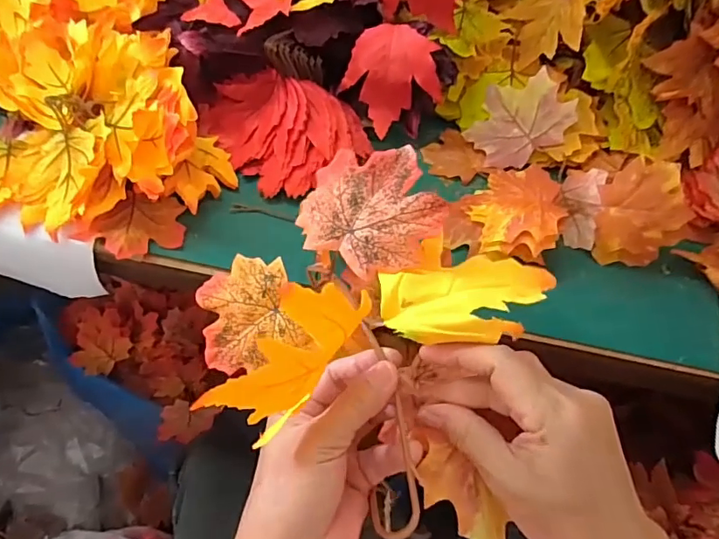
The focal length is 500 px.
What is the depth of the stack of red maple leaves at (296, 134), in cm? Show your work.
Edge pixels: (217, 83), (309, 191)
Actual span ≈ 13.1 cm
Span in the image = √((309 - 217)² + (191 - 83)²) = 142 px
Depth = focal length × actual span / span in the image = 500 × 13.1 / 142 = 46.1 cm
